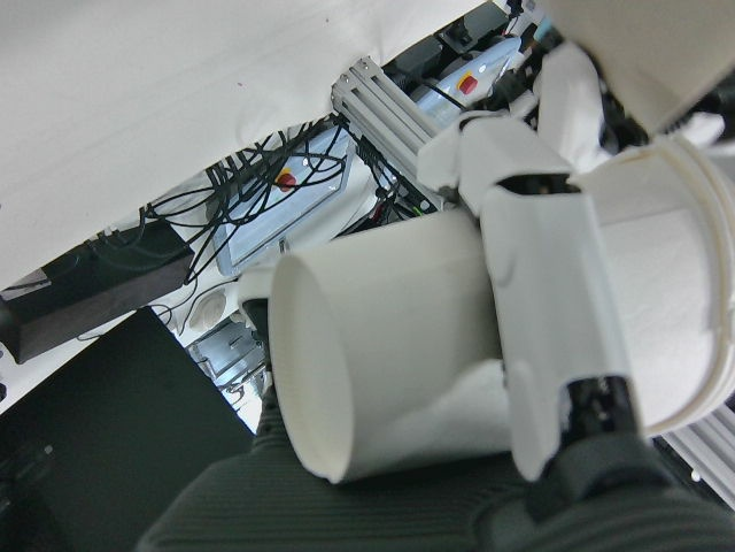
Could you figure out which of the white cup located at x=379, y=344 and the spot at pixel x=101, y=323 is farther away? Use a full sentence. Comparing how far the white cup located at x=379, y=344 and the spot at pixel x=101, y=323 are from the camera, the farther is the spot at pixel x=101, y=323.
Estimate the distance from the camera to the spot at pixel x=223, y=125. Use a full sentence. The spot at pixel x=223, y=125 has a depth from the camera of 52.9 centimeters.
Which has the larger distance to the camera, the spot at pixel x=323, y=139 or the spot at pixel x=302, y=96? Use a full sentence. Seen from the camera, of the spot at pixel x=323, y=139 and the spot at pixel x=302, y=96 the further one is the spot at pixel x=323, y=139.
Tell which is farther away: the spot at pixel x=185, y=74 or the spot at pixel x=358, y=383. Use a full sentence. Between the spot at pixel x=185, y=74 and the spot at pixel x=358, y=383, the object deeper in the scene is the spot at pixel x=185, y=74.
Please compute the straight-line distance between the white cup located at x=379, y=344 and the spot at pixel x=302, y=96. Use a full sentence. distance from the white cup located at x=379, y=344 to the spot at pixel x=302, y=96 is roughly 55.2 centimeters
